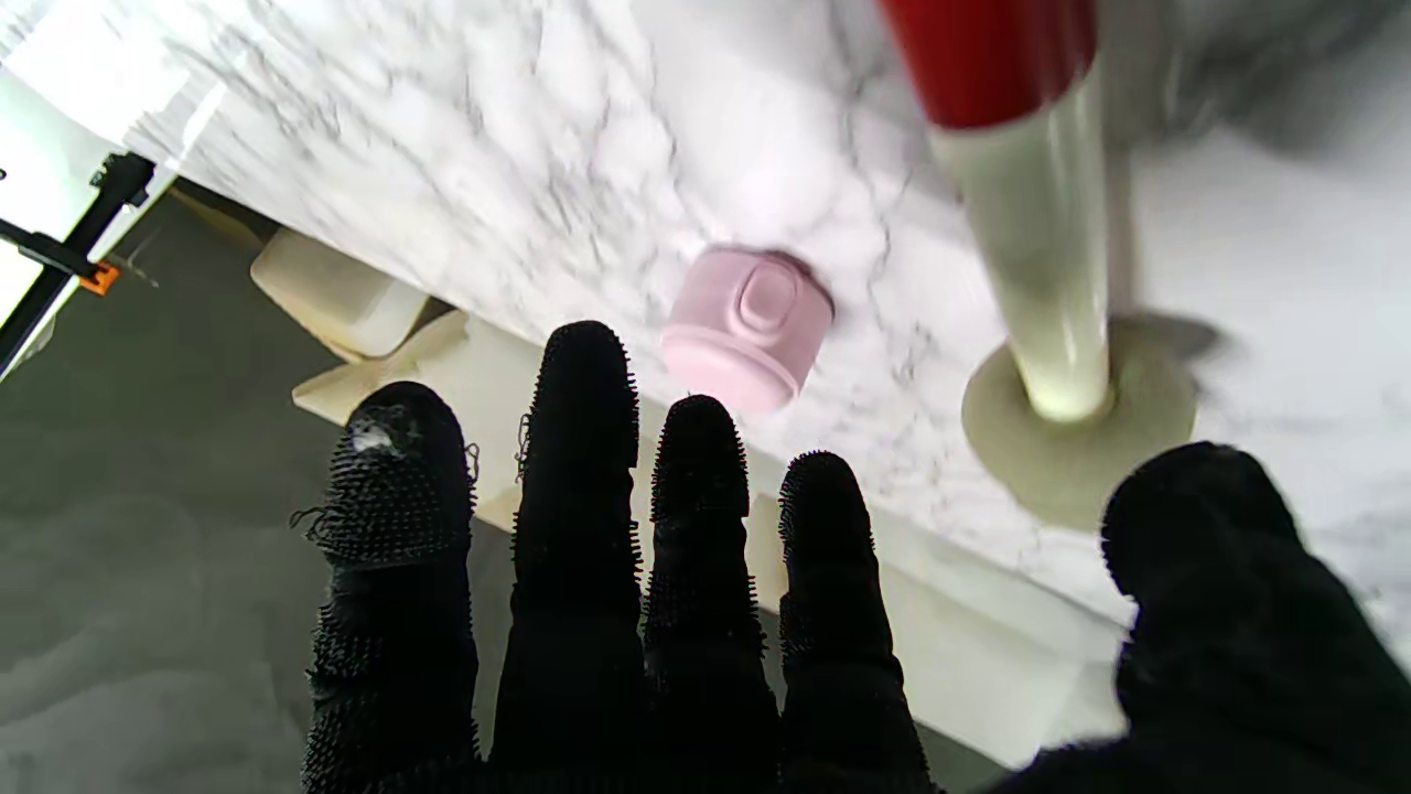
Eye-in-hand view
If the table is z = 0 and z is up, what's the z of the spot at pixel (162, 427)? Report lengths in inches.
7.8

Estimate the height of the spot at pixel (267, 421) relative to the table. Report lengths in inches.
6.2

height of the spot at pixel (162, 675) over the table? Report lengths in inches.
14.7

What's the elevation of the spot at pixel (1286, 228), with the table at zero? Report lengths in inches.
0.0

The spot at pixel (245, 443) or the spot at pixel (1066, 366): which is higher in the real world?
spot at pixel (245, 443)

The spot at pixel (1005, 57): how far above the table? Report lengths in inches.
1.2

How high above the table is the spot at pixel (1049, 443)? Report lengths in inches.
1.7

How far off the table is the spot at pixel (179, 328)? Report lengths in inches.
4.6

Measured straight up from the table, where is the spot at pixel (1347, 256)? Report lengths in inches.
0.0

